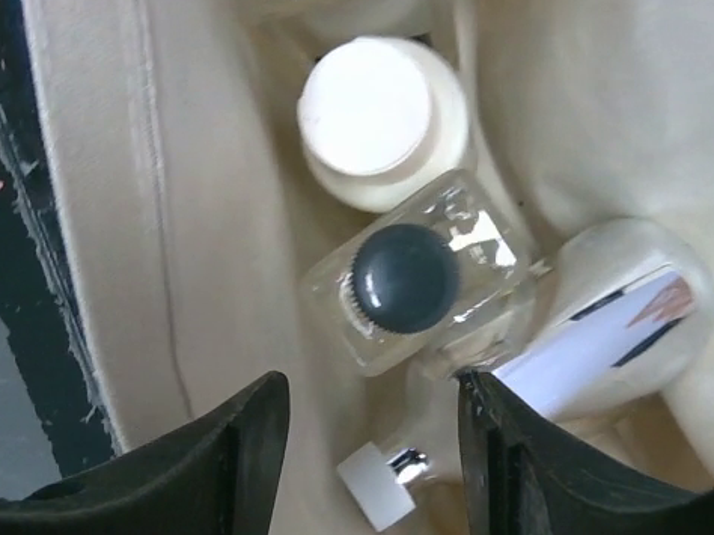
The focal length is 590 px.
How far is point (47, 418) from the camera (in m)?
0.413
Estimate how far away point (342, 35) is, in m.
0.225
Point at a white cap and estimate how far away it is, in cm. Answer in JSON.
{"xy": [366, 97], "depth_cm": 20.6}
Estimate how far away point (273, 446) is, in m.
0.131
